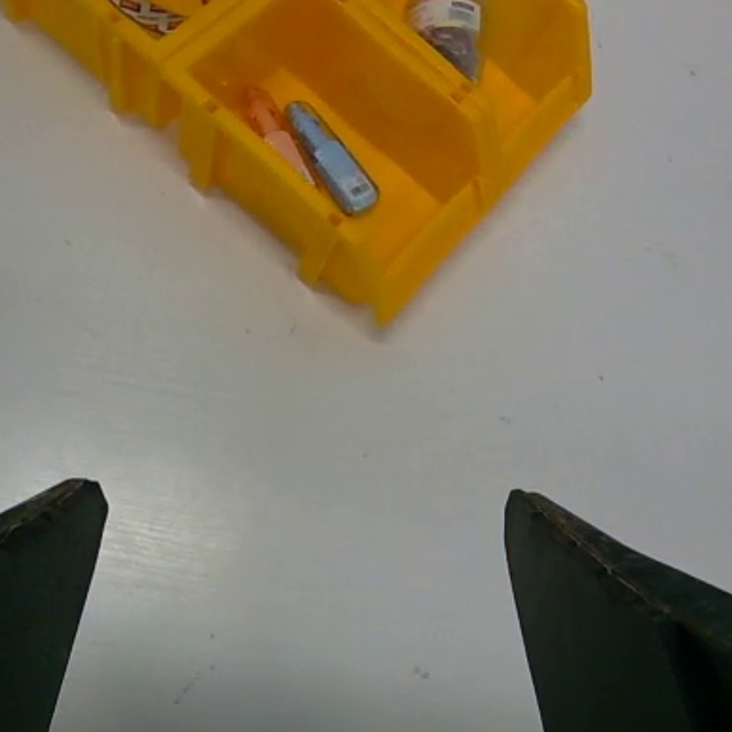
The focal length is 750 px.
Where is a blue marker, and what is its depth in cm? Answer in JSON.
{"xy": [353, 190], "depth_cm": 46.5}
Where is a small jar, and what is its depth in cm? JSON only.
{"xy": [446, 12], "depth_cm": 46.4}
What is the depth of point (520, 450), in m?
0.46
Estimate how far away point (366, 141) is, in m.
0.49
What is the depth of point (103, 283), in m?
0.43
